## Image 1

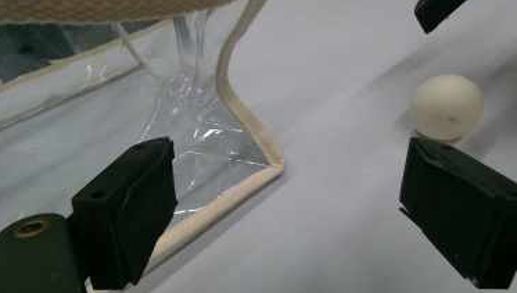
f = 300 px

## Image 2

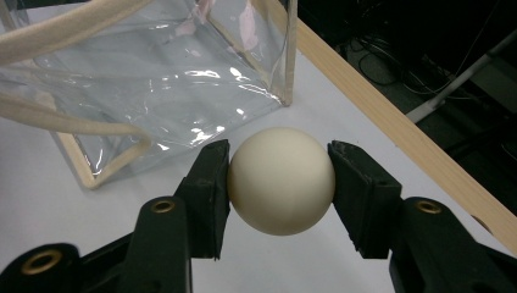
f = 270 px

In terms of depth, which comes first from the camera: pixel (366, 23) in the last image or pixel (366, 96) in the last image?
pixel (366, 96) in the last image
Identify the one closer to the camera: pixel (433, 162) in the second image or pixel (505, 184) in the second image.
pixel (433, 162) in the second image
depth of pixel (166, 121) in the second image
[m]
0.291
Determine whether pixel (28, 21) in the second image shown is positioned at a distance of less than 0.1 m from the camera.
No
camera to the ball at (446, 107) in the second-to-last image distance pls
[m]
0.170
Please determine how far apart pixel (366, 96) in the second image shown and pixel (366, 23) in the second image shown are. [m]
1.523
